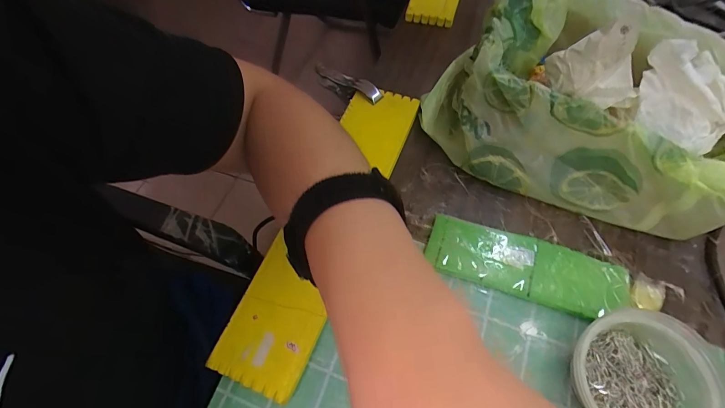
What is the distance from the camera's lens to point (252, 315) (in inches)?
12.89

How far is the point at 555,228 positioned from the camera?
36.3cm

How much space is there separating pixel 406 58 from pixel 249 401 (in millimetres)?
475

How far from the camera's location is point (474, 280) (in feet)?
1.112

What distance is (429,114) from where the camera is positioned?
0.416 metres

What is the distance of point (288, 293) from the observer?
0.332 meters

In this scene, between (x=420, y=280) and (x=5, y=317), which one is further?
(x=5, y=317)

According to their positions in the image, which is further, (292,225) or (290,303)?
(290,303)

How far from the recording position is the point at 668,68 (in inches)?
12.24

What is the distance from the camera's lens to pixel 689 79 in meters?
0.302

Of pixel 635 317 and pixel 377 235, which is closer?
pixel 377 235

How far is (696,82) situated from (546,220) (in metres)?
0.165

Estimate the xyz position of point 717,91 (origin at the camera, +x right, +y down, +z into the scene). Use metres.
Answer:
(0.309, -0.098, 0.311)

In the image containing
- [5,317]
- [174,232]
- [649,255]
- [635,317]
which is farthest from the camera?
[174,232]

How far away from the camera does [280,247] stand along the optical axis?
1.168 feet

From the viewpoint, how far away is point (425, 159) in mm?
413

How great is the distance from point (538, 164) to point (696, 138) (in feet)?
0.412

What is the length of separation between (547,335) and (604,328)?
0.183 ft

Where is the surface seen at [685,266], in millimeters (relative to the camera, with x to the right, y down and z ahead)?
(304, 59, 337)

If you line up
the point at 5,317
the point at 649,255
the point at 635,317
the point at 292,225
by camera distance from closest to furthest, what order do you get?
the point at 292,225
the point at 635,317
the point at 5,317
the point at 649,255

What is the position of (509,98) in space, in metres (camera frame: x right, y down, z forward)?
(0.129, -0.093, 0.314)

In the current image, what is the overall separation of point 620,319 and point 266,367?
0.286 meters

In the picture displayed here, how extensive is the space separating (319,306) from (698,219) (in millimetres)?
330
